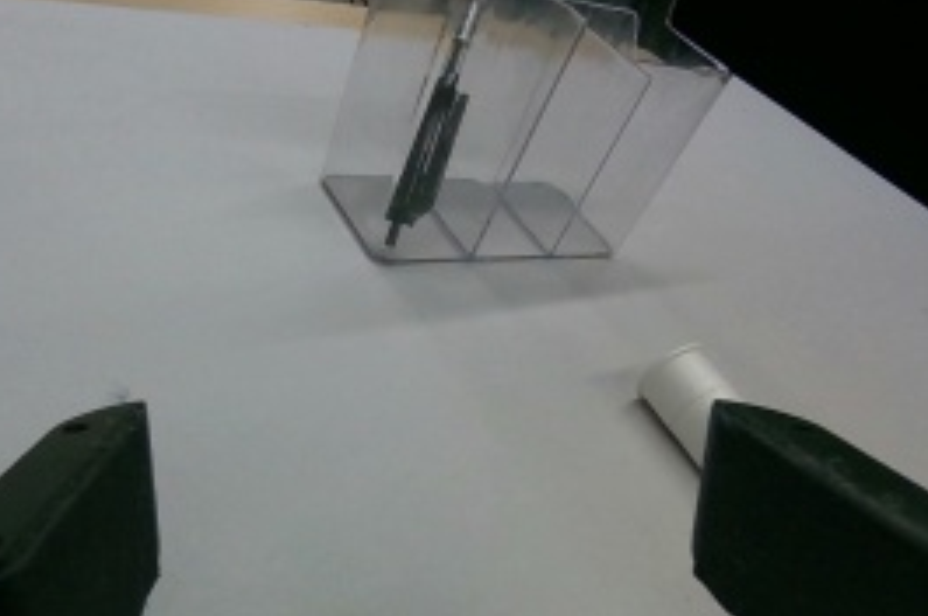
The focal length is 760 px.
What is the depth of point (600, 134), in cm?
27.3
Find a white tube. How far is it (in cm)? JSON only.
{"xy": [684, 383], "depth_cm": 24.7}
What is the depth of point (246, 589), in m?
0.171
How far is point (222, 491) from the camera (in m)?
0.187
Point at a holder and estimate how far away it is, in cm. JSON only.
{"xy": [530, 96], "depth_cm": 24.7}
